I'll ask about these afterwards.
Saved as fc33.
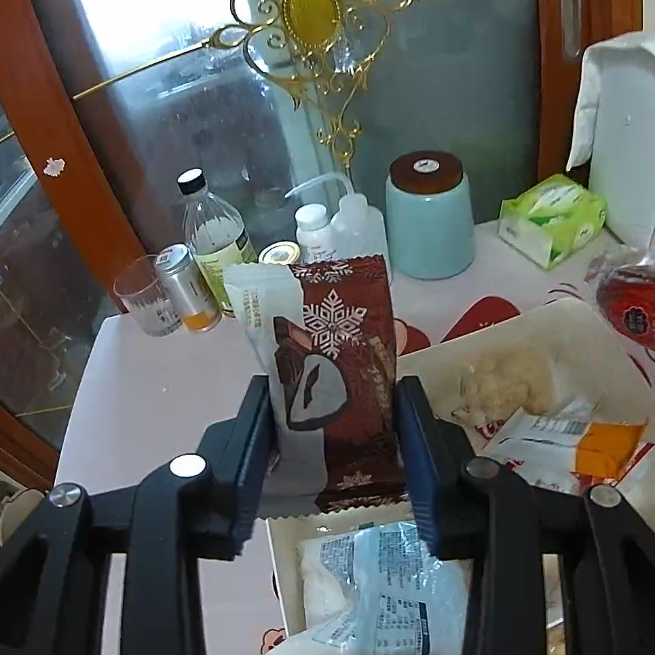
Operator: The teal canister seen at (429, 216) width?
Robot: 10.5 cm.
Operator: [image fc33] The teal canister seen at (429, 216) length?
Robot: 15.9 cm.
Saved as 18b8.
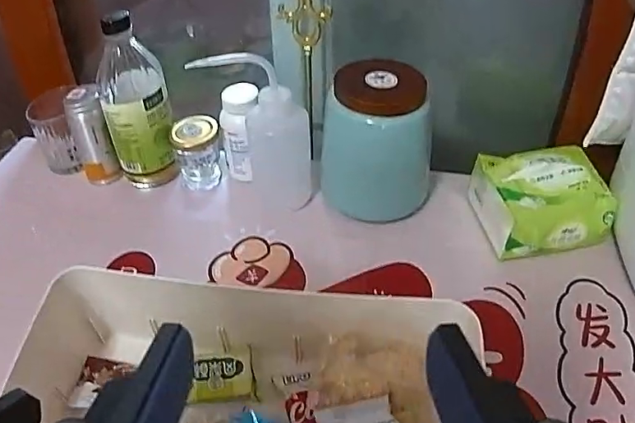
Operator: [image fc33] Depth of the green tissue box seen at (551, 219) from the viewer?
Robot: 46.1 cm.
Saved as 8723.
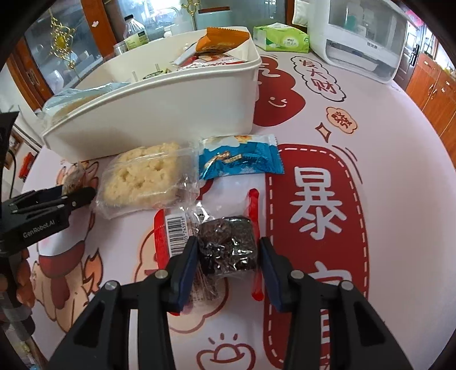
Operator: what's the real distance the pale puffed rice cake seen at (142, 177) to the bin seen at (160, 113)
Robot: 5.8 cm.
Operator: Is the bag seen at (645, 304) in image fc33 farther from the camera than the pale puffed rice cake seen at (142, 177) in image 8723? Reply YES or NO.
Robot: NO.
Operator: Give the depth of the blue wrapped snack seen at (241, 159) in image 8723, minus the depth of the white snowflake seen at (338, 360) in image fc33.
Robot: 2.4 cm.
